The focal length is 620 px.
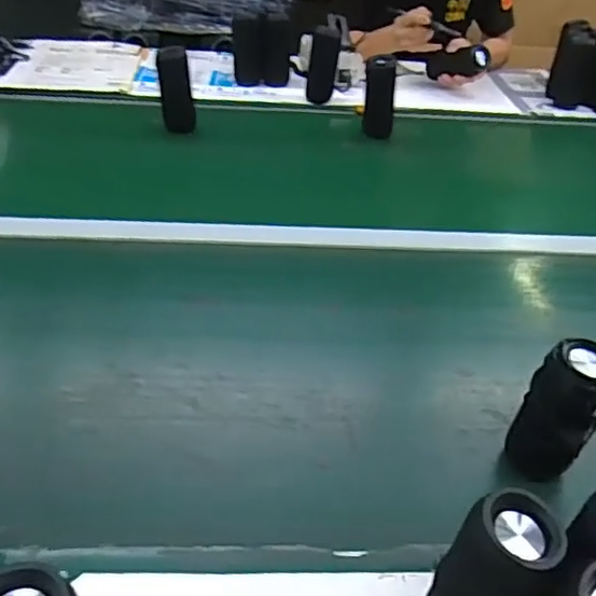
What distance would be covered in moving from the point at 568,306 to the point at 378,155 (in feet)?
2.282

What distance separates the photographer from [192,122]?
4.200ft

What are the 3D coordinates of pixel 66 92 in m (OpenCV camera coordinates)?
(-0.499, -0.443, 1.341)

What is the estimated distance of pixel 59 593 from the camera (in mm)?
358

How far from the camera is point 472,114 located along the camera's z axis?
4.787ft

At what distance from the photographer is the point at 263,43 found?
1471mm

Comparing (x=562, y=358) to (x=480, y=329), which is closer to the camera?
(x=562, y=358)

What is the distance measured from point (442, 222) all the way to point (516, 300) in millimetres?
597

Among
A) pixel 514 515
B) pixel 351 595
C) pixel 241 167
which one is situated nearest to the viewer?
pixel 514 515

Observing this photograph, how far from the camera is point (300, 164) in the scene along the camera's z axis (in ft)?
4.827

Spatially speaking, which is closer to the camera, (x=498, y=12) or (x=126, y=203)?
(x=126, y=203)

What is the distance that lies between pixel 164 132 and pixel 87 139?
0.539 feet

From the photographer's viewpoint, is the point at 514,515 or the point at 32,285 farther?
the point at 32,285

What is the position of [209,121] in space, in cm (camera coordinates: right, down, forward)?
(-18.6, -37.2, 130.9)

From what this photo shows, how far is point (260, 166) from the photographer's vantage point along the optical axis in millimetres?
1432

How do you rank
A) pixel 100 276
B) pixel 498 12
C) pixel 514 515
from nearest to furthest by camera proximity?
pixel 514 515, pixel 100 276, pixel 498 12

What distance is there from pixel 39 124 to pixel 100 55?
13.98 inches

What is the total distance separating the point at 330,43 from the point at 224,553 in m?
1.158

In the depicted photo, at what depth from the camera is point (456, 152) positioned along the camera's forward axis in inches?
58.84

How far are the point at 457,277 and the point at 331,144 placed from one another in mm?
571

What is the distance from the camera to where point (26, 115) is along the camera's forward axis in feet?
4.319

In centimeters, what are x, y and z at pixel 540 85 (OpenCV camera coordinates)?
(64.9, -56.9, 166.2)

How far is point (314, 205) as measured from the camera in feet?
4.973
